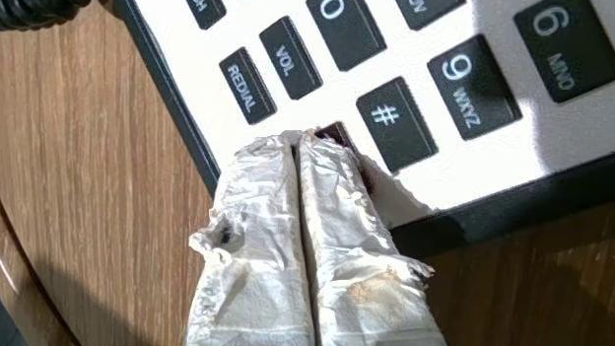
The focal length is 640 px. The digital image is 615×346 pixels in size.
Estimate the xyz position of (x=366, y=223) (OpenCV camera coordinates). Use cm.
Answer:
(0.9, 0.8, 10.1)

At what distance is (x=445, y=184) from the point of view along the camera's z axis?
118 mm

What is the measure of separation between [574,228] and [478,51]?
0.050 metres

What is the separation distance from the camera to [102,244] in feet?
0.645

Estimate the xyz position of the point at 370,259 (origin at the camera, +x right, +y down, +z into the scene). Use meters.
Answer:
(0.009, 0.013, 0.095)

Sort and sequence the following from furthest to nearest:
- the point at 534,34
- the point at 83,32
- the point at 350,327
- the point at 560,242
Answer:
the point at 83,32, the point at 560,242, the point at 534,34, the point at 350,327

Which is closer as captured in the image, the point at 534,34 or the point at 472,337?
the point at 534,34

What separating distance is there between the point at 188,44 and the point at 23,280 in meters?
0.129

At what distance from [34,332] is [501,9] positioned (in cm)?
18.9

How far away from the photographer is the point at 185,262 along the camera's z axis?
0.598ft

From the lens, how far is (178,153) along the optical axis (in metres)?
0.174

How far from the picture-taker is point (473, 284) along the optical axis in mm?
152

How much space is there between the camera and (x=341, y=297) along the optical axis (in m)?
0.089

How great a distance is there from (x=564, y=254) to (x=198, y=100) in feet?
0.282

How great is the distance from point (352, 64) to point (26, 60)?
0.411 feet

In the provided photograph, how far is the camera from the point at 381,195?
0.124 m

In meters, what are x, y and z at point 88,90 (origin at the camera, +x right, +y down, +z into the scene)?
(-0.066, -0.024, 0.184)

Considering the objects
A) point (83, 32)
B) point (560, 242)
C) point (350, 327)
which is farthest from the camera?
point (83, 32)

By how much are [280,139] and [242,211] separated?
0.88 inches

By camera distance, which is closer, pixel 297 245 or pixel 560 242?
pixel 297 245

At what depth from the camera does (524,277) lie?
0.146m

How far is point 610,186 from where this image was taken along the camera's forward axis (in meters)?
0.110

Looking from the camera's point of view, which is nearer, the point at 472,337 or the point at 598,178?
the point at 598,178
